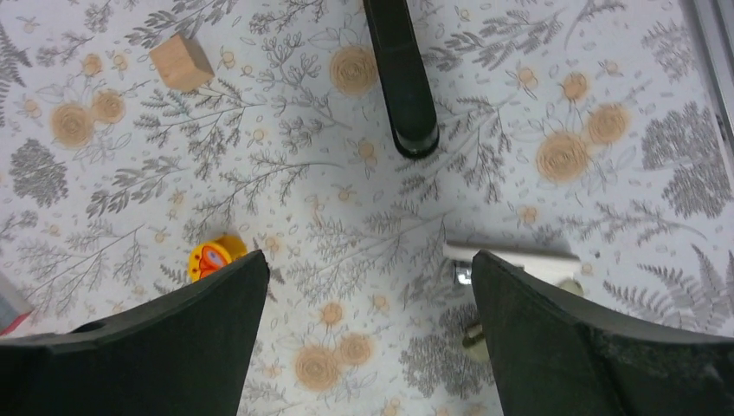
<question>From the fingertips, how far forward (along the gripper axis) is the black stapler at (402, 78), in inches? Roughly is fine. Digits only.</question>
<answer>5</answer>
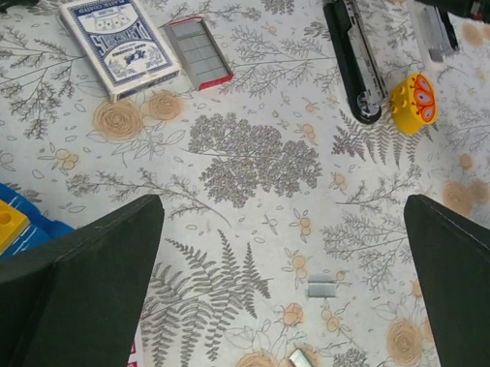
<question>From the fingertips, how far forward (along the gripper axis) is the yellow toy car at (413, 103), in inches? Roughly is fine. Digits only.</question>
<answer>10</answer>
